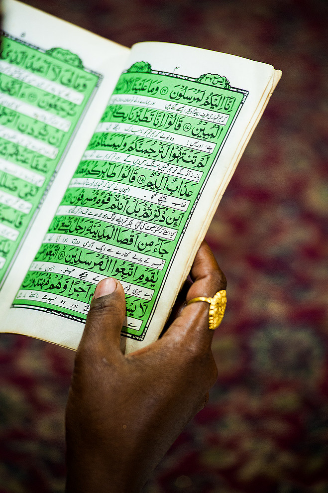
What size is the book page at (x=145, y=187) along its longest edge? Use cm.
About 18.2 centimetres.
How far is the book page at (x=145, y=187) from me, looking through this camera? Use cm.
About 29.8 centimetres.
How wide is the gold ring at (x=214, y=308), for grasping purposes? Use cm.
About 2.1 centimetres.
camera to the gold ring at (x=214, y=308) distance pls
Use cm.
About 29.6 centimetres.
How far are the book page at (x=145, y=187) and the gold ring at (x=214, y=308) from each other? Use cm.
About 7.6 centimetres.
